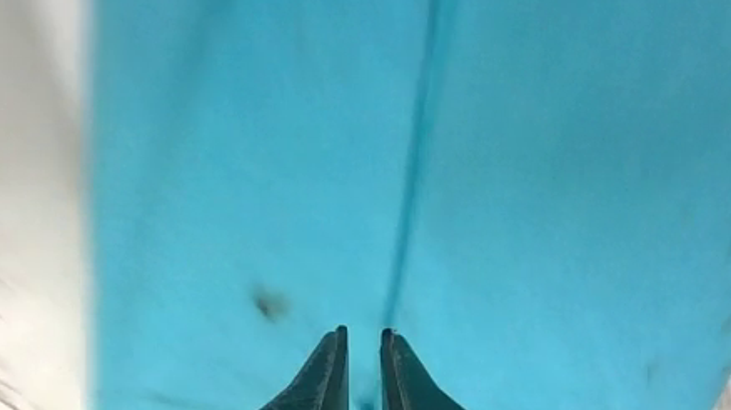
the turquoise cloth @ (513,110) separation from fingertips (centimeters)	7.8
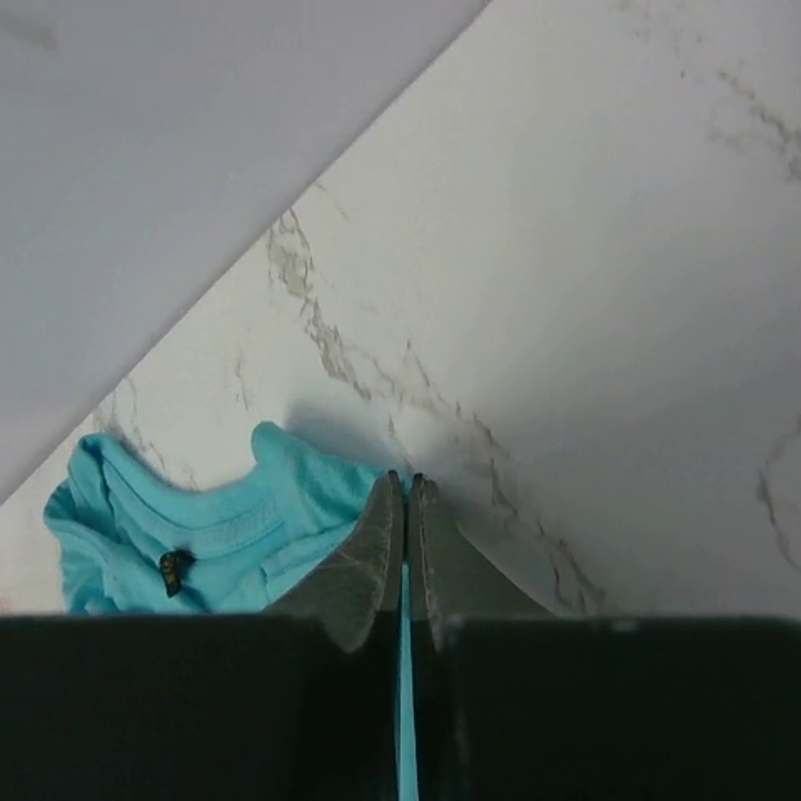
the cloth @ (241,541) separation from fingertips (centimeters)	8.5
